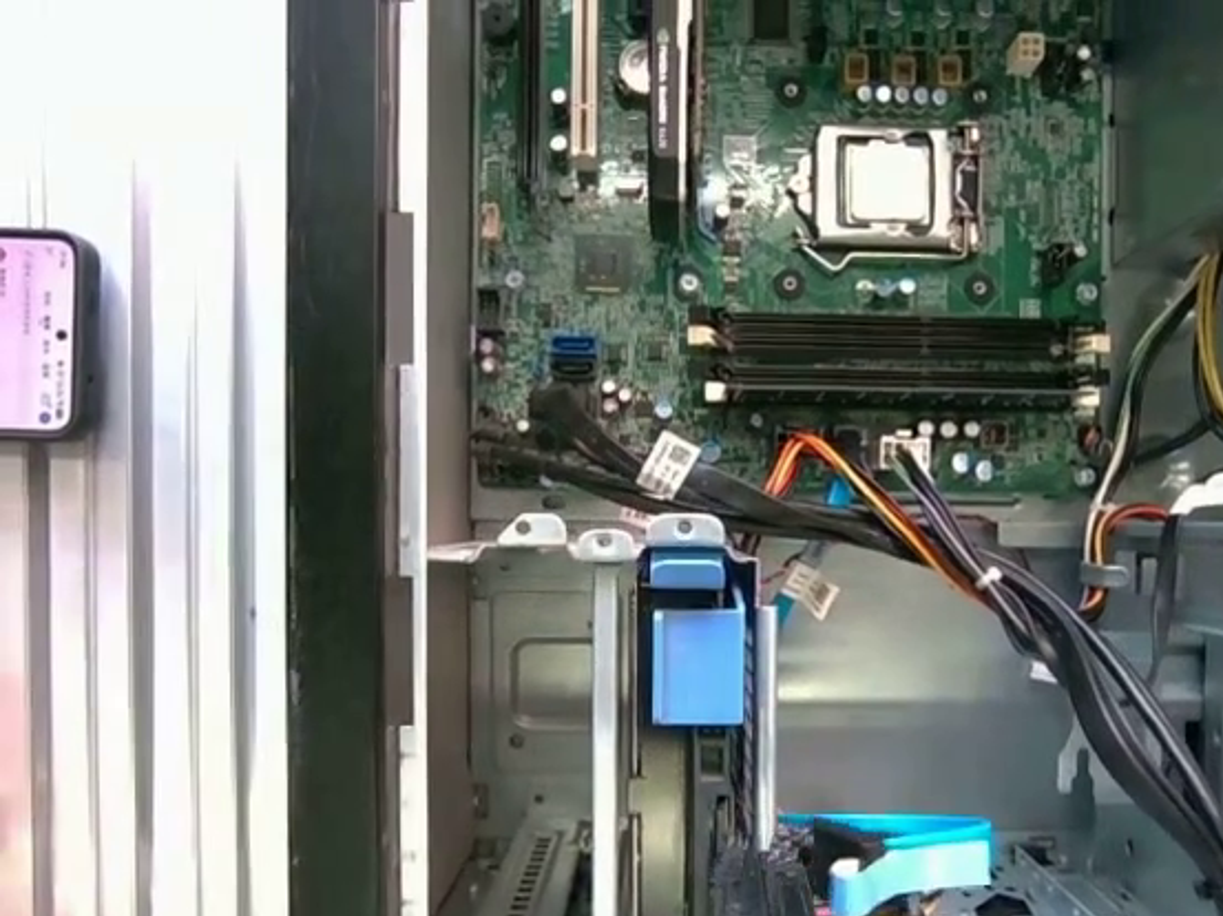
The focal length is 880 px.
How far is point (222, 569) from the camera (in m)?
0.347
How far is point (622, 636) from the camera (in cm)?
20.5
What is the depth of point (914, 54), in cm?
34.0
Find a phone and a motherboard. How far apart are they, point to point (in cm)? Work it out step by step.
Phone: pixel (47, 266), depth ≈ 32.9 cm
Motherboard: pixel (768, 220), depth ≈ 33.8 cm
Offset in the image plane ≈ 27.5 cm
Depth offset = 33.8 − 32.9 = 0.9 cm
Distance = √(offset in the image plane² + depth offset²) = √(27.5² + 0.9²) = 27.5 cm
